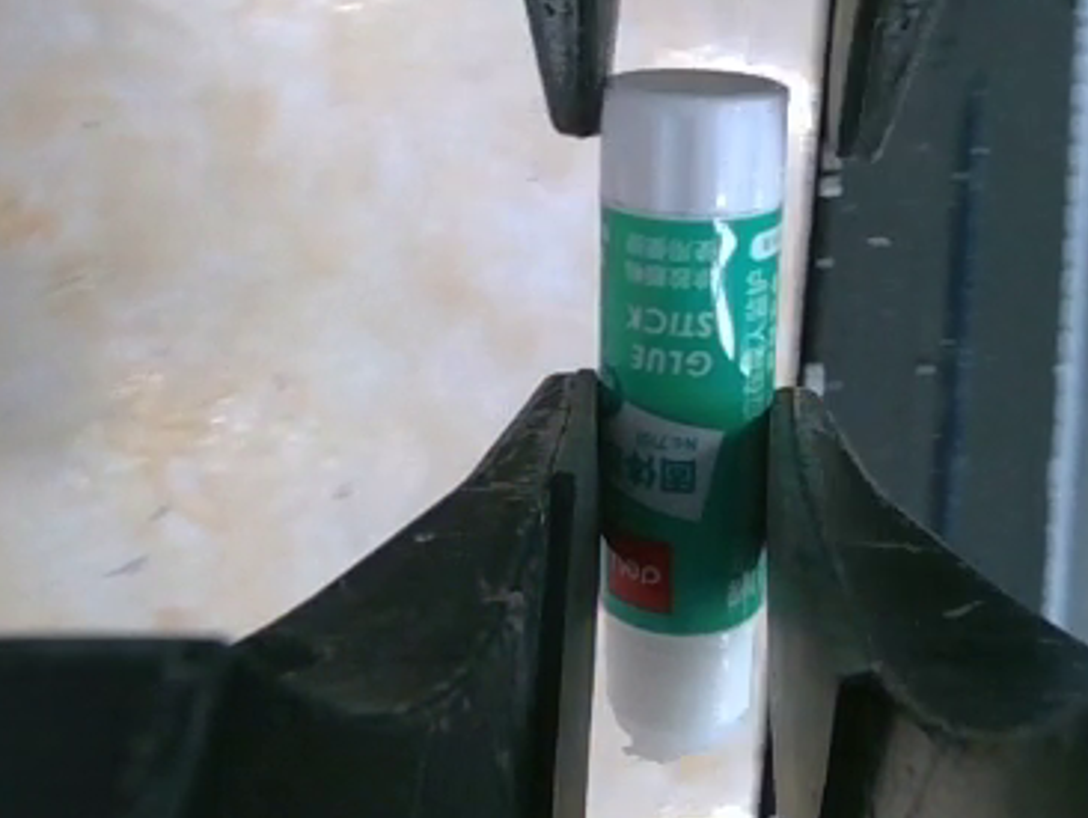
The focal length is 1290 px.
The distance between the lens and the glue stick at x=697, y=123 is 12.5 centimeters.
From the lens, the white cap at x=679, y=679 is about 14.4 centimeters away.
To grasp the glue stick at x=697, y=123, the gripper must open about 1.7 centimeters.
